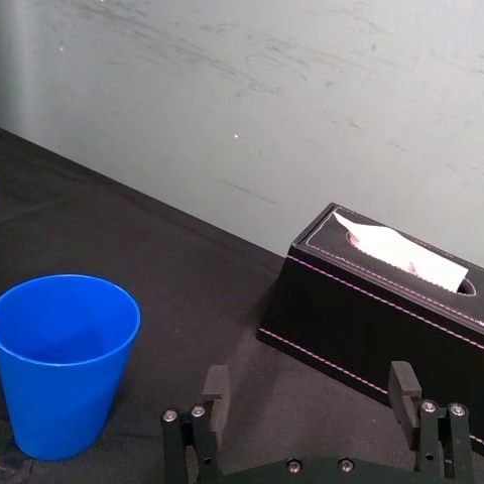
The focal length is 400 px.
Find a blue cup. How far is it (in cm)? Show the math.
Position in the image: (64, 330)
Opposite edges: (53, 277), (93, 441)
Size in pixels = √((93 − 53)² + (441 − 277)²) = 169 px
Real size ≈ 9.1 cm
Distance = focal length × real size / size in pixels = 400 × 9.1 / 169 = 21.5 cm
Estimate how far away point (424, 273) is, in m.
0.33
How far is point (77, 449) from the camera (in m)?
0.21
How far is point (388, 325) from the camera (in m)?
0.29
